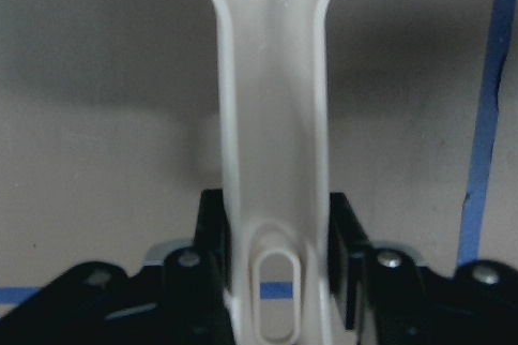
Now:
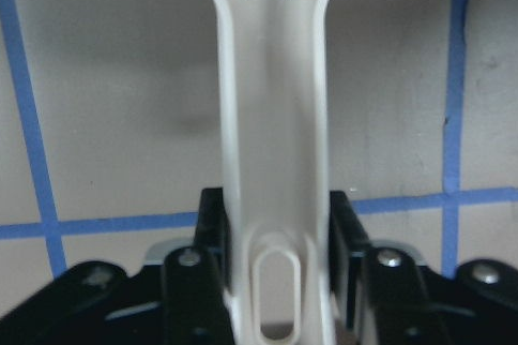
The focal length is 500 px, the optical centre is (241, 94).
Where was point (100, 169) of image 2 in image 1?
[45, 230]
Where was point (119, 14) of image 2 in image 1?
[78, 46]
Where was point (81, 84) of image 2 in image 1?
[27, 128]
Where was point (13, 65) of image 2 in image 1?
out of view
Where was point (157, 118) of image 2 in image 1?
[120, 174]
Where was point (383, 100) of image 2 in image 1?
[395, 168]
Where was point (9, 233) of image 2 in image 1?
out of view
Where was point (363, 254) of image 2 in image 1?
on the gripper
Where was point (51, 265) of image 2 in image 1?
out of view
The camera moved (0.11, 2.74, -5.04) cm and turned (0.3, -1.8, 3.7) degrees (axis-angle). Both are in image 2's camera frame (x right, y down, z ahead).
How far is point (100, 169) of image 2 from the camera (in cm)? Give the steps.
In image 1: (45, 230)
Lens distortion: small
With the camera's turn undone = (45, 230) rotated by (-0.3, 1.8, -3.7) degrees = (72, 243)
Parallax in y = 243 − 169 = 74 px
Pixels from centre = 243 − 94 = 149 px
Depth = (focal length × move down − pixels from centre × move ahead) / parallax = (500 × 2.74 − 149 × (-5.04)) / 74 = (1370 − (-750.96)) / 74 = 2120.96 / 74 = 28.7 cm
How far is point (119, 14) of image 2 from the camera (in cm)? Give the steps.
In image 1: (78, 46)
Lens distortion: small
With the camera's turn undone = (78, 46) rotated by (-0.3, 1.8, -3.7) degrees = (93, 59)
Parallax in y = 59 − 14 = 45 px
Pixels from centre = 59 − 94 = -35 px
Depth = (focal length × move down − pixels from centre × move ahead) / parallax = (500 × 2.74 − (-35) × (-5.04)) / 45 = (1370 − 176.4) / 45 = 1193.6 / 45 = 26.5 cm
